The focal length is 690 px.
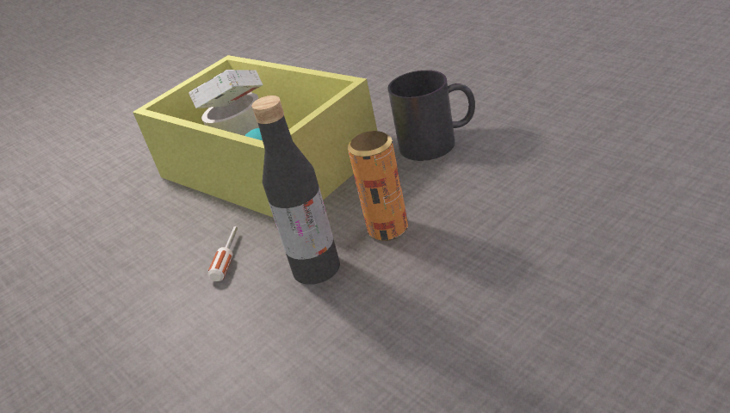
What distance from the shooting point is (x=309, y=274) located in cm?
82.3

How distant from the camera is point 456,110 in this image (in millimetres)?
1108

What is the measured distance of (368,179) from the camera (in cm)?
81.5

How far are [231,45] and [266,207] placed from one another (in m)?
0.700

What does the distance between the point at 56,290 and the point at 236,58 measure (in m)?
0.462

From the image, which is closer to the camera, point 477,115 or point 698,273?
point 698,273

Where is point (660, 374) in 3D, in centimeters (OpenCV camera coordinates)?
(27.2, 15.5, 63.7)

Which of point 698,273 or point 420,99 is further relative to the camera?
point 420,99

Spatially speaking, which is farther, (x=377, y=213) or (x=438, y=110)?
(x=438, y=110)

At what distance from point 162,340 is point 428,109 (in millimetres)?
460

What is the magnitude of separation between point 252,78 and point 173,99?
13.8 centimetres

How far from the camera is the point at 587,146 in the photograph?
0.957m

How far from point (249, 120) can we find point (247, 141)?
146mm

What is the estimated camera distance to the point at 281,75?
1.081 m

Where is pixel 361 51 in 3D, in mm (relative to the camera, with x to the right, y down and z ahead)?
(-8, -308, 1374)

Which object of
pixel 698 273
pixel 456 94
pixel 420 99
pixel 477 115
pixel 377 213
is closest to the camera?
pixel 698 273

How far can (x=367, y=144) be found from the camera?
2.648ft

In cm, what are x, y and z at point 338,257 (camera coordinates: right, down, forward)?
(-3.3, 6.4, 86.4)

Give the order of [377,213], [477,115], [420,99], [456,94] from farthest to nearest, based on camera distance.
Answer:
[456,94], [477,115], [420,99], [377,213]

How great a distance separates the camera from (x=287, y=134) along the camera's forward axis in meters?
0.739

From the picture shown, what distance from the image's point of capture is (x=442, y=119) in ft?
3.207

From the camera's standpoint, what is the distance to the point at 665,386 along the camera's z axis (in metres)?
0.626

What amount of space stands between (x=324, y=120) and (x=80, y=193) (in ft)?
1.502
